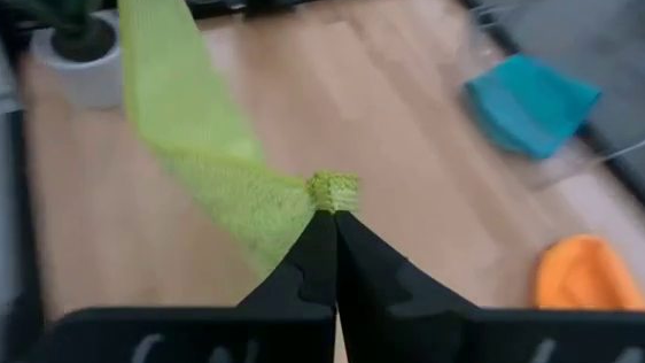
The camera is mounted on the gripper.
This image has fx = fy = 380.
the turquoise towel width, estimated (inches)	7
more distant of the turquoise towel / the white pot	turquoise towel
